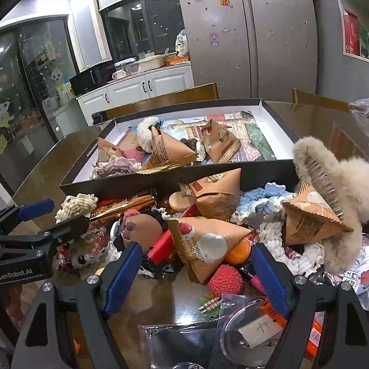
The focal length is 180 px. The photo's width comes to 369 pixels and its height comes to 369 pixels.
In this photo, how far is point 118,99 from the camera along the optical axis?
1.55m

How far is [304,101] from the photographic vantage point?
384 millimetres

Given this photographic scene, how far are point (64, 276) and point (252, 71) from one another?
1.29 metres

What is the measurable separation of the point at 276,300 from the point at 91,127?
2.052 ft

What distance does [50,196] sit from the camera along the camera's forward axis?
0.871ft

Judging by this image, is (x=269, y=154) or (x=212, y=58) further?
(x=212, y=58)

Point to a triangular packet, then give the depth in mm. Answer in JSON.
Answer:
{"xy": [205, 244], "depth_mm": 104}

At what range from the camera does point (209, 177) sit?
0.15 meters

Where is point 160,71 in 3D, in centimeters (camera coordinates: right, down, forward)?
(-23.2, -104.2, 134.3)

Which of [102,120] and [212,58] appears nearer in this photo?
[102,120]

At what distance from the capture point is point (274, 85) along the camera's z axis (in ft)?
3.09

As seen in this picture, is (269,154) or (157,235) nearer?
(157,235)

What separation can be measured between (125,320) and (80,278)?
7.1 centimetres

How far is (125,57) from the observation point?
161.2 centimetres

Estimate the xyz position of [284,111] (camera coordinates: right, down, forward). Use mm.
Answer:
(228, -175, 332)

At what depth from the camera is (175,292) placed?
0.394ft

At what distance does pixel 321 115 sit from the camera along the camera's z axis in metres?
0.31

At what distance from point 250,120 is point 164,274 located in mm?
278
